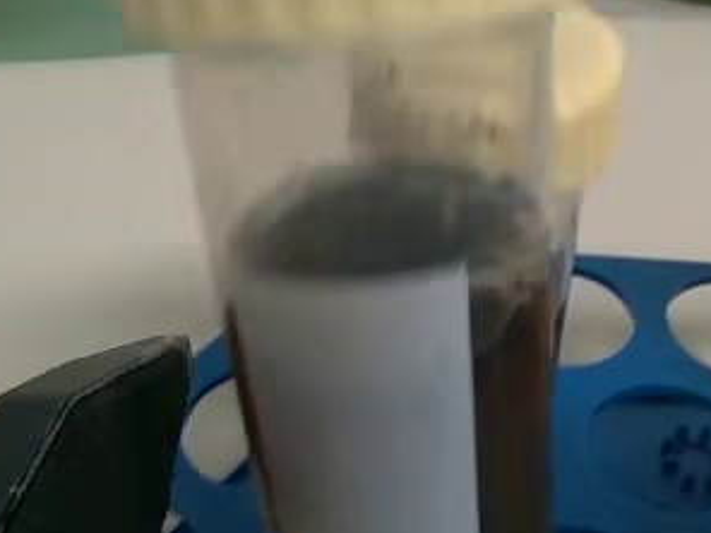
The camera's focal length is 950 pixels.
The surface at (618, 514) and the surface at (440, 310): distance?
Answer: Around 9.6 cm.
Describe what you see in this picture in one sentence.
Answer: A blurry close-up shows a clear, cream-capped tube with a white label and dark brown contents, with another cream cap behind it, a blue rack with round holes, and a black gripper finger at the lower left.
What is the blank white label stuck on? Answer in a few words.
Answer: The clear tube in front
Measure the straight-line distance from the surface at (628, 354) to the surface at (351, 421).
Answer: Around 11.4 cm.
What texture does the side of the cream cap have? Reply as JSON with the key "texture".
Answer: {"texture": "ridged"}
How much is the distance from the cream-capped brown tube seen at (385, 428) to the surface at (375, 531)?
Answer: Around 1.0 cm.
the cream-capped brown tube seen at (385, 428) further than 10 cm from cam
True or false?
Answer: False.
